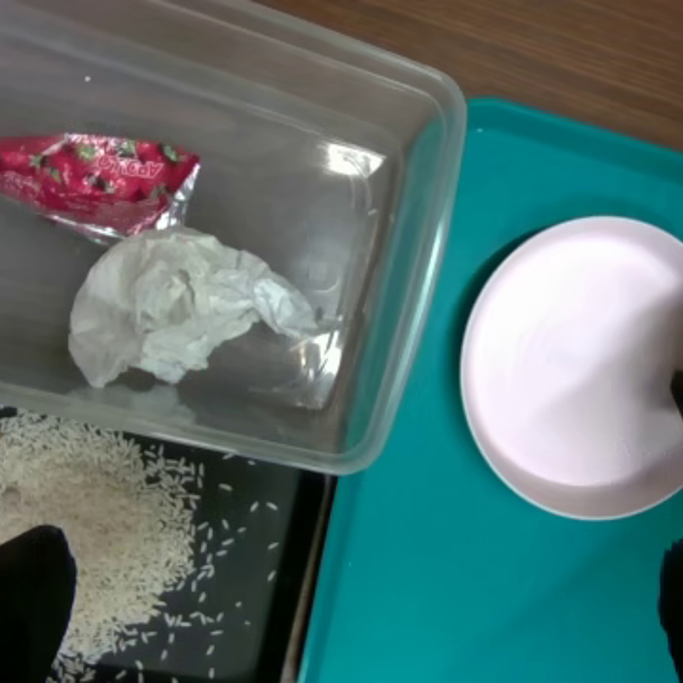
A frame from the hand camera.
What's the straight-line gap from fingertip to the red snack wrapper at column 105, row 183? About 0.295 meters.
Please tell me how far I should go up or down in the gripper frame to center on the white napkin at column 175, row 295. Down by 0.048 meters.
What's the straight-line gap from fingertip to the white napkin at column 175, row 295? About 0.257 meters.
